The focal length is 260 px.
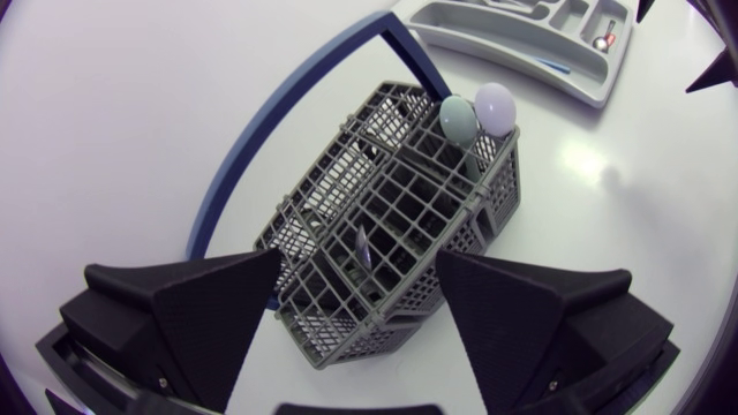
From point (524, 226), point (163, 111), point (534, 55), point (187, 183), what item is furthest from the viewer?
point (187, 183)

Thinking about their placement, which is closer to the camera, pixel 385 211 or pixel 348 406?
pixel 385 211

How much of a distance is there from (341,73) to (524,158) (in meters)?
0.427

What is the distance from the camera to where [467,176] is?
0.520 feet

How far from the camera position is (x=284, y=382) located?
0.284 meters

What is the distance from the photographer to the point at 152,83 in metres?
0.391

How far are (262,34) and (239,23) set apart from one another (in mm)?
60

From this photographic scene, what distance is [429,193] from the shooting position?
170 millimetres

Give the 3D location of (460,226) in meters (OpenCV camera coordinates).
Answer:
(0.063, 0.024, 0.151)

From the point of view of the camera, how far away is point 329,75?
566mm

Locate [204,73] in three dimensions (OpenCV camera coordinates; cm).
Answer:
(-32.9, -24.6, 45.2)

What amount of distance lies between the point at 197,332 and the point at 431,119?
0.637 ft

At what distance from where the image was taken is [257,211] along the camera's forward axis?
487 mm

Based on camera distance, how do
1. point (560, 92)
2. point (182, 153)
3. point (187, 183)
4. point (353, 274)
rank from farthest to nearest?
point (187, 183) → point (182, 153) → point (560, 92) → point (353, 274)

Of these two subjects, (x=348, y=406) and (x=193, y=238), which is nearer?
(x=193, y=238)

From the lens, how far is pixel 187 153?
0.518m

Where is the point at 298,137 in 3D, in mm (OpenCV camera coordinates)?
(-122, -102, 516)

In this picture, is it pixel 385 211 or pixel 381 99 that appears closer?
pixel 385 211

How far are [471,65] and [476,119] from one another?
0.866 ft

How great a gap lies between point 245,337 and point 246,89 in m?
0.572

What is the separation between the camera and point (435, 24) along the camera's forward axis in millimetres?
415

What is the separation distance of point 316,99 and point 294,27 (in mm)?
187

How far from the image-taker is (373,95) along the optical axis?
0.786ft
